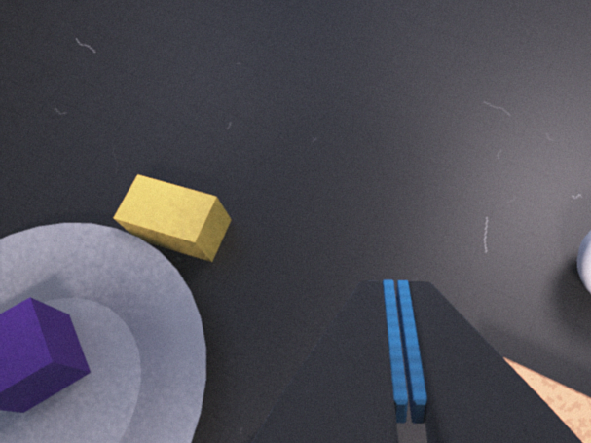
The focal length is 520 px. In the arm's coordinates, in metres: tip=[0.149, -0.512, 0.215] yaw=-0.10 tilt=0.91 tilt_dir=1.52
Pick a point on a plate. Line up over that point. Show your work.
Plate: pixel (116, 337)
Where the gripper would land, going straight down: (387, 372)
Offset right in the picture ≈ -0.120 m
Offset up in the picture ≈ 0.013 m
Picture right, in the arm's axes = (cos(yaw), sin(yaw)) = (cos(-0.10), sin(-0.10)) = (0.995, -0.100)
Picture up, in the arm's axes = (-sin(yaw), cos(yaw)) = (0.100, 0.995)
Move = offset right × picture right + offset up × picture up = -0.120 × (0.995, -0.100) + 0.013 × (0.100, 0.995) = (-0.118, 0.025) m
Target = tip + move = (0.149, -0.512) + (-0.118, 0.025) = (0.031, -0.487) m
Length of the move = √((-0.118)² + 0.025²) = 0.121 m
Lined up to begin with (within 0.02 m)? 0.121 ≥ 0.02, so no
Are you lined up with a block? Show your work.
Block: pixel (173, 217)
Where the gripper would land, going straight down: (387, 372)
Offset right in the picture ≈ -0.095 m
Offset up in the picture ≈ 0.062 m
Picture right, in the arm's axes = (cos(yaw), sin(yaw)) = (cos(-0.10), sin(-0.10)) = (0.995, -0.100)
Picture up, in the arm's axes = (-sin(yaw), cos(yaw)) = (0.100, 0.995)
Move = offset right × picture right + offset up × picture up = -0.095 × (0.995, -0.100) + 0.062 × (0.100, 0.995) = (-0.088, 0.071) m
Target = tip + move = (0.149, -0.512) + (-0.088, 0.071) = (0.061, -0.441) m
Length of the move = √((-0.088)² + 0.071²) = 0.113 m
Lined up (within 0.02 m)? 0.113 ≥ 0.02, so no
